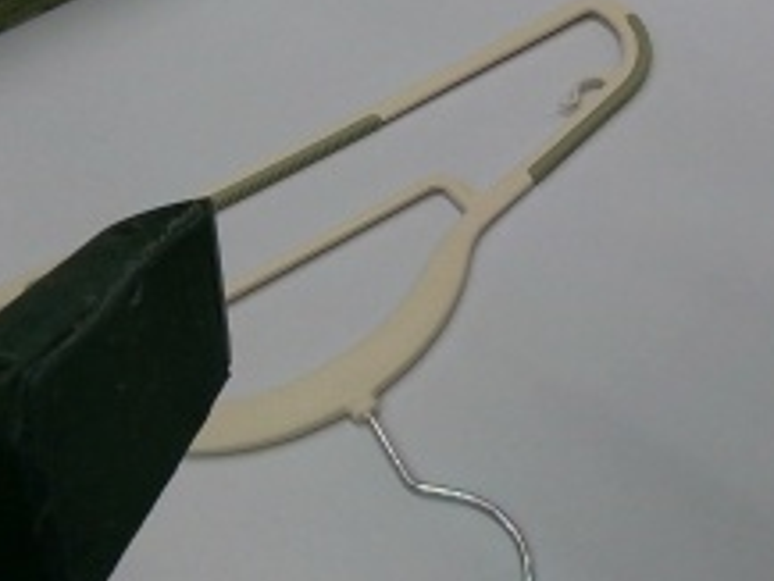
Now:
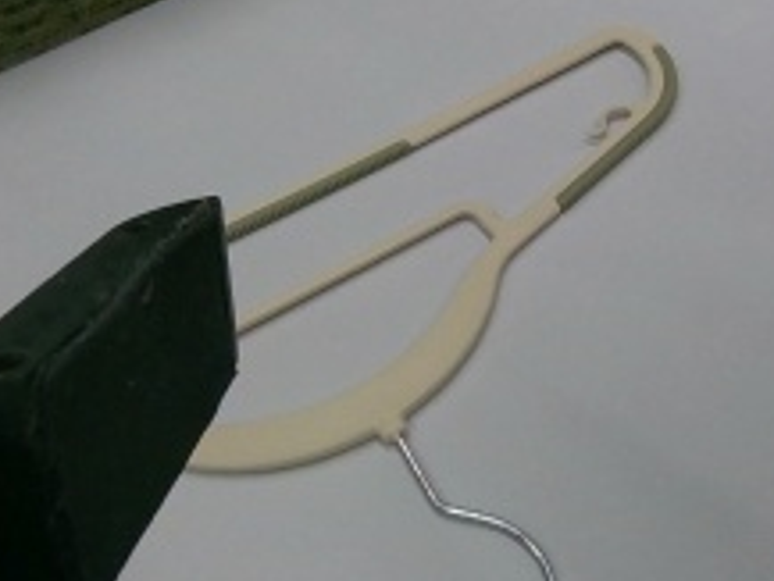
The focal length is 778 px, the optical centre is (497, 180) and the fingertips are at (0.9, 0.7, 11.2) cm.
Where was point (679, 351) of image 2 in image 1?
[654, 322]
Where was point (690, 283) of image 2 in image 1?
[664, 254]
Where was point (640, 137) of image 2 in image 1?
[613, 107]
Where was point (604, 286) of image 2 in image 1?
[578, 258]
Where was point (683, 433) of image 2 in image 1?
[659, 405]
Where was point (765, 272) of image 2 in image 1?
[740, 242]
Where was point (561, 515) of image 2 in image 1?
[538, 490]
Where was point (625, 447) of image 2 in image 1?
[601, 420]
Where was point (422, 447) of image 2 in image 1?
[393, 425]
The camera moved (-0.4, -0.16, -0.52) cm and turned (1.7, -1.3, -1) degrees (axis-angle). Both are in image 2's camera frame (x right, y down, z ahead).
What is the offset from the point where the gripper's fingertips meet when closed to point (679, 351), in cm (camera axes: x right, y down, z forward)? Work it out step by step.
In image 1: (654, 322)
Lens distortion: small
Without the rotation = (654, 322) rotated by (-1.7, 1.3, 1) degrees = (671, 350)
Disparity in x = 671 - 679 = -8 px, too small to triangulate
Depth by eye ≈ 25.0 cm
Right of the camera = (x - centre x) · depth / focal length = (679 - 497) · 25.0 / 778 = 5.8 cm
Down from the camera = (y - centre y) · depth / focal length = (351 - 180) · 25.0 / 778 = 5.5 cm
Offset = (right, down, depth) - fingertips = (5.8, 5.5, 25.0) - (0.9, 0.7, 11.2) = (4.9, 4.8, 13.8) cm
Between the fingers? no
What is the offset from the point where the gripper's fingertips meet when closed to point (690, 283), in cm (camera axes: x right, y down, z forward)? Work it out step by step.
In image 1: (664, 254)
Lens distortion: small
Without the rotation = (664, 254) rotated by (-1.7, 1.3, 1) degrees = (682, 281)
Disparity in x = 682 - 690 = -8 px, too small to triangulate
Depth by eye ≈ 27.1 cm
Right of the camera = (x - centre x) · depth / focal length = (690 - 497) · 27.1 / 778 = 6.7 cm
Down from the camera = (y - centre y) · depth / focal length = (283 - 180) · 27.1 / 778 = 3.6 cm
Offset = (right, down, depth) - fingertips = (6.7, 3.6, 27.1) - (0.9, 0.7, 11.2) = (5.8, 2.9, 15.9) cm
Between the fingers? no
